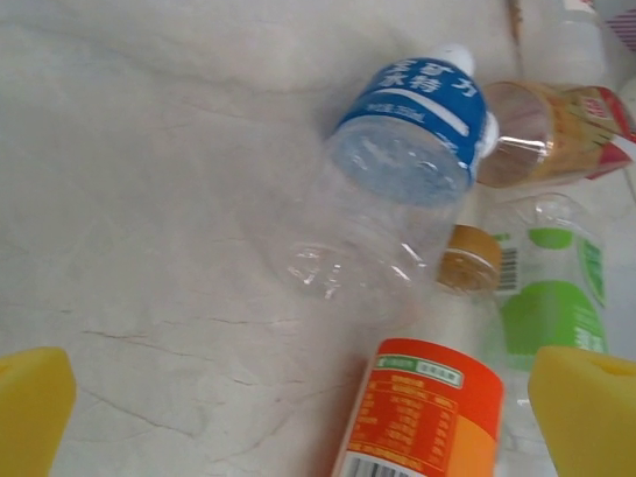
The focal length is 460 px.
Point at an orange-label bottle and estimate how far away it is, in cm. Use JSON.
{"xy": [426, 421], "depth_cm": 16.7}
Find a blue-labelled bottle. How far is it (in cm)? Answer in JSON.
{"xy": [362, 243], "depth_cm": 16.7}
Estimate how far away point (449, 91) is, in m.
0.20
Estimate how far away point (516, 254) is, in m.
0.27
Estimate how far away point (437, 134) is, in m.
0.19
